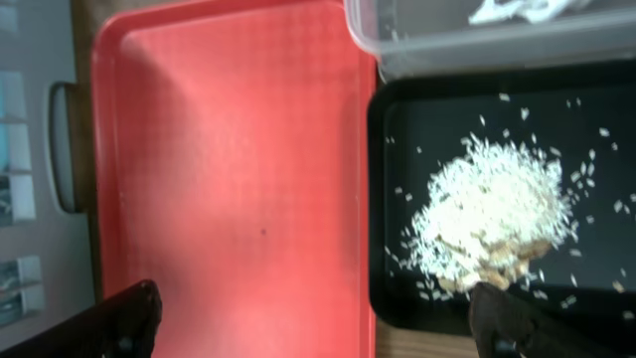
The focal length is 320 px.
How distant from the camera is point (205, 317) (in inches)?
13.27

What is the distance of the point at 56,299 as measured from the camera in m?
0.345

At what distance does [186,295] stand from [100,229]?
12.2 centimetres

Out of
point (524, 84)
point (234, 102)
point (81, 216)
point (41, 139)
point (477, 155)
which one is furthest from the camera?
point (81, 216)

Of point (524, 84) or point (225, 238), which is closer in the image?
point (524, 84)

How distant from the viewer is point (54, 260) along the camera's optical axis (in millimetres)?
344

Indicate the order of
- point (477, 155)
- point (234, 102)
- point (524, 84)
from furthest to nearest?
point (234, 102)
point (477, 155)
point (524, 84)

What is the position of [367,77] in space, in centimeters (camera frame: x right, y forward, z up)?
(4.3, 26.3, 8.3)

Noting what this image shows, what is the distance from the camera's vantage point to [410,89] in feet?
0.804

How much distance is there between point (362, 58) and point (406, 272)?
18.5 cm

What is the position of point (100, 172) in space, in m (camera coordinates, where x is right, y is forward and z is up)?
(-0.235, 0.351, 0.006)

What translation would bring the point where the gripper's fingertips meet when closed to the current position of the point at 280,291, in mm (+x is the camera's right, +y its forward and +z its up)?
(-33, 215, -74)

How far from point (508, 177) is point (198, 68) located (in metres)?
0.295

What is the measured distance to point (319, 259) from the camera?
0.297 metres

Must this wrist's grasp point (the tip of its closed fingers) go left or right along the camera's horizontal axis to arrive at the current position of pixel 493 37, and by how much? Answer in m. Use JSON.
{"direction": "right", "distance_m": 0.088}

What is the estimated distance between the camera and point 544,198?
0.781ft

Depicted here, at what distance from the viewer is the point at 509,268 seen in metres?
0.249

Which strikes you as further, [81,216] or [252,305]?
[81,216]

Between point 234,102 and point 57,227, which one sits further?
point 57,227

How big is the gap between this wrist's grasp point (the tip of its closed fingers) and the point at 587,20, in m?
0.177

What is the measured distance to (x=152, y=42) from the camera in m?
0.333

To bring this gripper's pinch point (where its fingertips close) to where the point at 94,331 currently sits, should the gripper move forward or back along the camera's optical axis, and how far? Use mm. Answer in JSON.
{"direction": "back", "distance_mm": 27}

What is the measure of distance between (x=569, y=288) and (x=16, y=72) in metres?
0.529

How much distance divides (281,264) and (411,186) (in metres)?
0.141

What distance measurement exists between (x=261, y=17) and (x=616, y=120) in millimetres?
293

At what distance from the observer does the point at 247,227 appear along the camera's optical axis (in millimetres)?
316

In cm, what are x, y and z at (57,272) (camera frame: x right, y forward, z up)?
(-28.0, 34.6, -10.3)
